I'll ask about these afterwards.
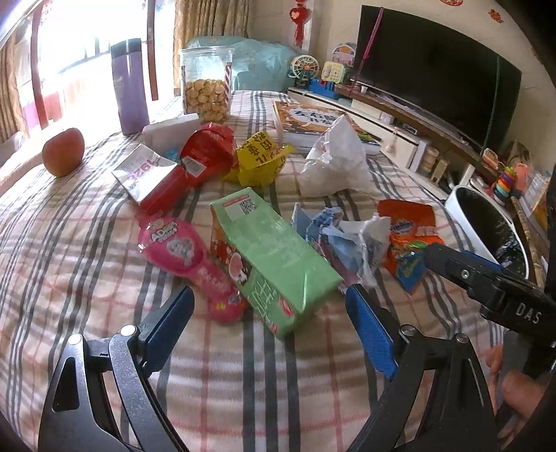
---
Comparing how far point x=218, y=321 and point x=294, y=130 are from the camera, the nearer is point x=218, y=321.
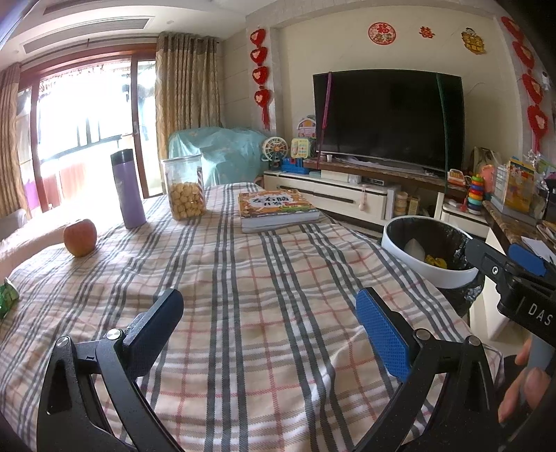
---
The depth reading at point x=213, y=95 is 240 centimeters.
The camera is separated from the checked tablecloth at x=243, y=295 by 25 centimeters.
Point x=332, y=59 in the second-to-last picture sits 139 centimeters from the camera.
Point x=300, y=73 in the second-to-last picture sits 145 centimeters from the camera.
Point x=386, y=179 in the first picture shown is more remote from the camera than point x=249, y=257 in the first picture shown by 14 centimeters.
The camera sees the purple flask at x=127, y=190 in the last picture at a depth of 43 centimeters.
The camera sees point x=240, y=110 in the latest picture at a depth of 242 centimeters.
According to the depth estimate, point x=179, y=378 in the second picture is 15 centimeters from the camera.
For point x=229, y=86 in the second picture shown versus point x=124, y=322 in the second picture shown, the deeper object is point x=229, y=86 in the second picture shown.
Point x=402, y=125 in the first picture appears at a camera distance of 111 centimeters.
